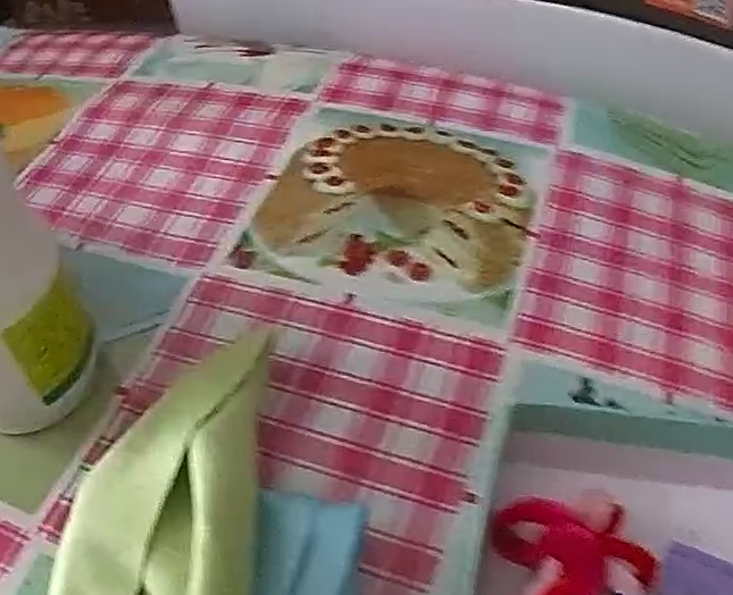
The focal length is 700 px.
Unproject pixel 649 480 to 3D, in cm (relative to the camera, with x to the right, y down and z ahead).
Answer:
(9.2, 5.5, 20.5)

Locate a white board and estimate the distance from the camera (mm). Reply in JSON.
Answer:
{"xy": [479, 28], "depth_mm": 398}

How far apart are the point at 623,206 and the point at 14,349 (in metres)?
0.253

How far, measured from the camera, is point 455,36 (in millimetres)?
406

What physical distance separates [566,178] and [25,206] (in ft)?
0.747

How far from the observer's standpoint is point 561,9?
0.374m

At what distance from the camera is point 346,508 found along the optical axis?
186 mm

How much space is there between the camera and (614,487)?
0.205 metres

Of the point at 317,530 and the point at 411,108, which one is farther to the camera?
the point at 411,108

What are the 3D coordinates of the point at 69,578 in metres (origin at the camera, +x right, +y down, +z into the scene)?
(-0.079, 0.075, 0.165)

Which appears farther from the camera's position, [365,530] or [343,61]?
[343,61]

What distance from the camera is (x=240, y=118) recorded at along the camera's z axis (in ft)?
1.125

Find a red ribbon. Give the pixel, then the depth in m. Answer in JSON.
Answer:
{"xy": [564, 562], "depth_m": 0.167}

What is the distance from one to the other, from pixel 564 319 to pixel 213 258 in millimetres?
141

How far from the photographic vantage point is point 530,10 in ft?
1.249

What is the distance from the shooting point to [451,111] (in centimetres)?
34.3

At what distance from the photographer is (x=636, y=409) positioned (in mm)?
229

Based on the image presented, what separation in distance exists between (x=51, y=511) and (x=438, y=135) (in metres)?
0.237

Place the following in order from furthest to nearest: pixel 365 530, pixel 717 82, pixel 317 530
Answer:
1. pixel 717 82
2. pixel 365 530
3. pixel 317 530
